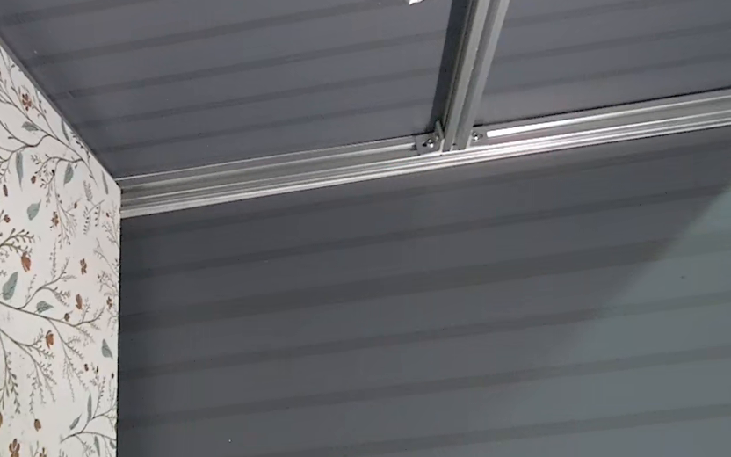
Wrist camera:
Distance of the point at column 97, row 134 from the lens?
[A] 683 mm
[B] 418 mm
A
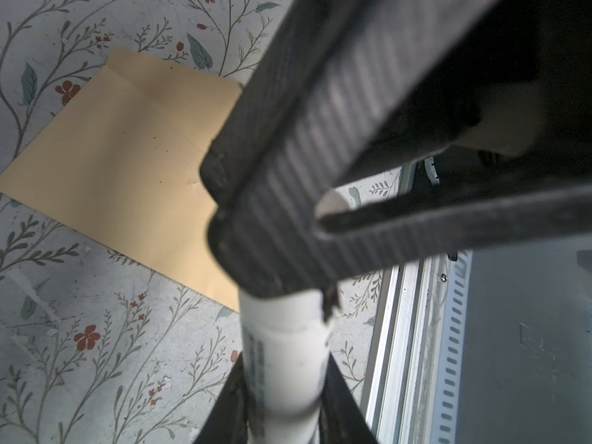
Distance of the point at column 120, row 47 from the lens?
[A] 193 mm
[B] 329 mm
A
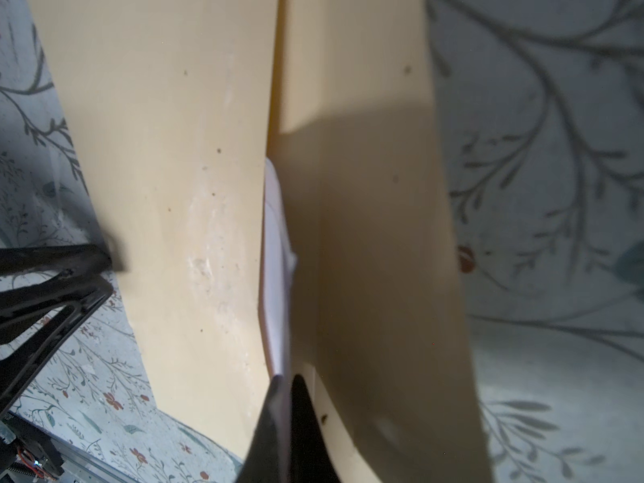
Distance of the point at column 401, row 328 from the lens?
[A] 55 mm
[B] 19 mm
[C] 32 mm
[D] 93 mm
D
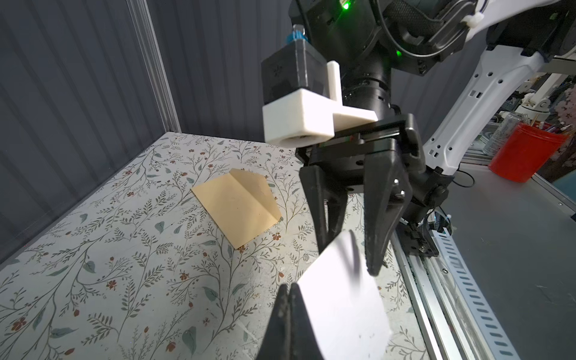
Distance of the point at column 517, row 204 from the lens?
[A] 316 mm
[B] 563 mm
B
